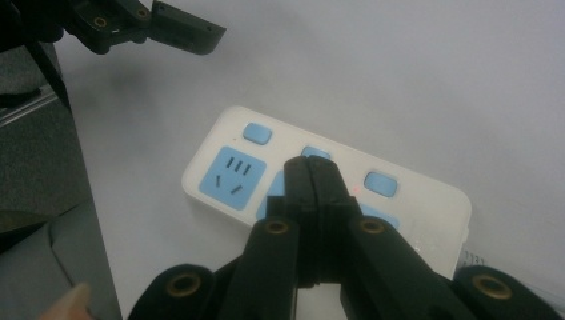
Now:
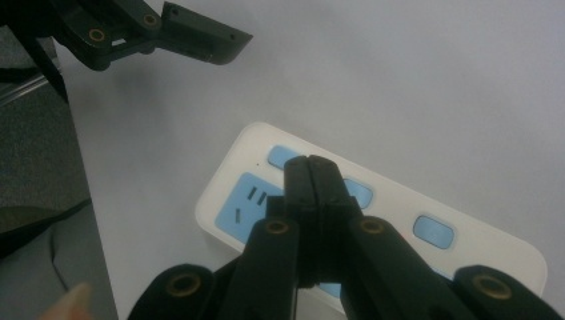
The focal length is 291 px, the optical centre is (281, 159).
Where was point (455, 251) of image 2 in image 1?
[398, 198]
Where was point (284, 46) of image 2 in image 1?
[259, 48]
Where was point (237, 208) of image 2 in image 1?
[218, 175]
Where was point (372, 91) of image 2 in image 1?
[334, 81]
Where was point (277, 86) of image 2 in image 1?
[253, 81]
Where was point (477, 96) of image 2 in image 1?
[421, 82]
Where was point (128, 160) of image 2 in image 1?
[123, 149]
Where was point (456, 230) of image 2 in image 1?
[400, 181]
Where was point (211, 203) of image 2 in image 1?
[195, 173]
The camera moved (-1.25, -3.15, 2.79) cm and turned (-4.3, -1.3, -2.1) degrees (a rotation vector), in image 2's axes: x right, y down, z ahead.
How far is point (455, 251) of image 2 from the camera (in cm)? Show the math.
Match in image 1: (398, 198)
Lens distortion: small
With the camera's turn undone = (398, 198) rotated by (4.3, 1.3, 2.1) degrees = (404, 181)
Shift in y = 181 - 251 = -70 px
Pixels from centre = 181 - 159 = 22 px
Depth = (focal length × move down - pixels from centre × move ahead) / shift = (291 × (-3.15) - 22 × 2.79) / (-70) = (-916.65 - 61.38) / (-70) = -978.03 / (-70) = 14.0 cm
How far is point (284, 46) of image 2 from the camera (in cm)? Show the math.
Match in image 1: (259, 48)
Lens distortion: small
With the camera's turn undone = (259, 48) rotated by (4.3, 1.3, 2.1) degrees = (270, 22)
Shift in y = 22 - 46 = -24 px
Pixels from centre = 22 - 159 = -137 px
Depth = (focal length × move down - pixels from centre × move ahead) / shift = (291 × (-3.15) - (-137) × 2.79) / (-24) = (-916.65 - (-382.23)) / (-24) = -534.42 / (-24) = 22.3 cm
